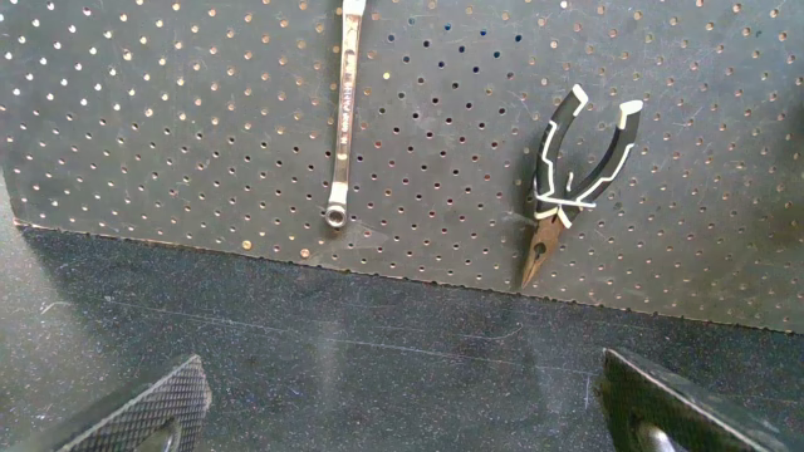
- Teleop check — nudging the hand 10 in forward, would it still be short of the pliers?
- no
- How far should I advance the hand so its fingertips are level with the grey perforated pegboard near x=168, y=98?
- 9.7 in
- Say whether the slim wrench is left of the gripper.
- yes
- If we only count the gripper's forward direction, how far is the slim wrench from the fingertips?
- 9.4 in
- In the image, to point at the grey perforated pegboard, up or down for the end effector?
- up
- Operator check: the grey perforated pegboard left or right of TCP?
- left
